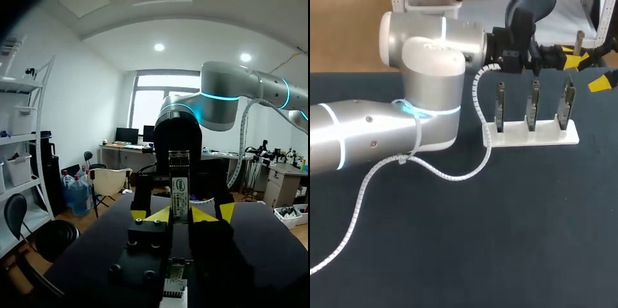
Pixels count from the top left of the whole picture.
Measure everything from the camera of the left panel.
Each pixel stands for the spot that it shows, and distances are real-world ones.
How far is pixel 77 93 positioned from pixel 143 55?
4.741 ft

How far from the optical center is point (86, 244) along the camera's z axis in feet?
0.89

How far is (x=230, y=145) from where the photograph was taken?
2550 mm

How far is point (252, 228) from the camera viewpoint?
0.32m

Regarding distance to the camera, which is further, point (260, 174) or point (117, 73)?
point (117, 73)

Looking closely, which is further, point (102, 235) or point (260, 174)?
point (260, 174)

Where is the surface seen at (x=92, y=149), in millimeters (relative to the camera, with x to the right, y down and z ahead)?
(-1261, -101, 2560)

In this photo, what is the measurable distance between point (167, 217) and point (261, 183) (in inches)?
93.40

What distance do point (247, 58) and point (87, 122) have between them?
312.1 centimetres

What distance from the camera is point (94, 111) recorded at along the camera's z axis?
2450 mm

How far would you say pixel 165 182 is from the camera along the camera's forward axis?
0.649 ft

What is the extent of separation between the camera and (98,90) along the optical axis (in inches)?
94.39

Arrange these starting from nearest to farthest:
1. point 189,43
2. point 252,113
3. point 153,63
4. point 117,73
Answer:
point 189,43 < point 252,113 < point 153,63 < point 117,73

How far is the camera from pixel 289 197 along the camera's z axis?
1076 millimetres

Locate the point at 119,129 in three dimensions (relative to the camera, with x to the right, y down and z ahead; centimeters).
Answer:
(-87.4, -60.0, 322.1)

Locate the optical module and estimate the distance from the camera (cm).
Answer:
(179, 185), 9.9 cm

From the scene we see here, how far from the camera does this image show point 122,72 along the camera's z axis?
9.807 feet

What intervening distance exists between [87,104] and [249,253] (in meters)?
2.79
